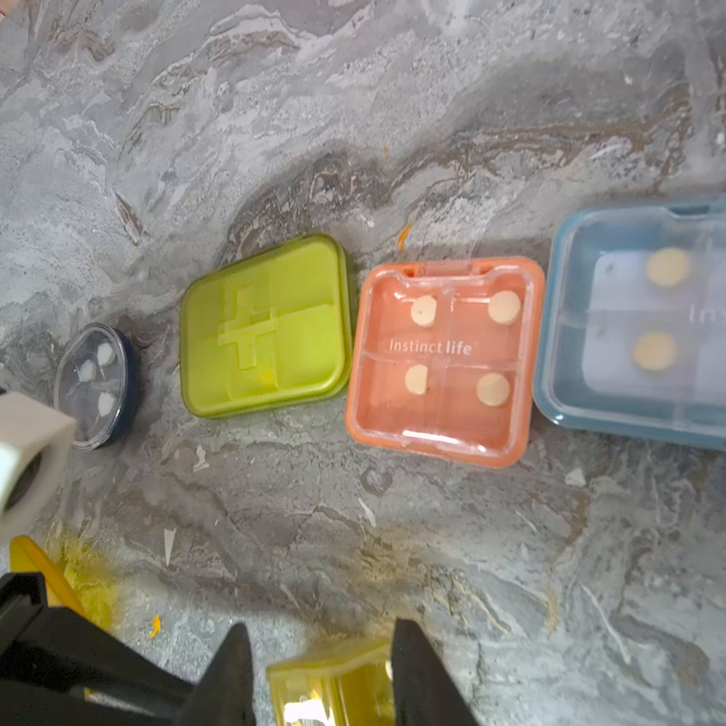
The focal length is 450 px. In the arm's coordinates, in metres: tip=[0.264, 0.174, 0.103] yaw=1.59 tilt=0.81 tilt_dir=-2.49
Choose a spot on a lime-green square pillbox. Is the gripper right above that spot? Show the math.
Lime-green square pillbox: pixel (266, 328)
Going straight down, the gripper lands at: (457, 571)
Gap right in the image ≈ -0.077 m
Gap up in the image ≈ 0.095 m
Image right, in the arm's axes = (cos(yaw), sin(yaw)) = (cos(1.59), sin(1.59)) = (-0.019, 1.000)
Image up, in the arm's axes = (-sin(yaw), cos(yaw)) = (-1.000, -0.019)
Move = gap right × image right + gap up × image up = -0.077 × (-0.019, 1.000) + 0.095 × (-1.000, -0.019) = (-0.094, -0.079) m
Goal = tip + move = (0.264, 0.174) + (-0.094, -0.079) = (0.170, 0.095) m
Length of the move = √((-0.094)² + (-0.079)²) = 0.123 m
Lined up (within 0.02 m)? 0.123 ≥ 0.02, so no
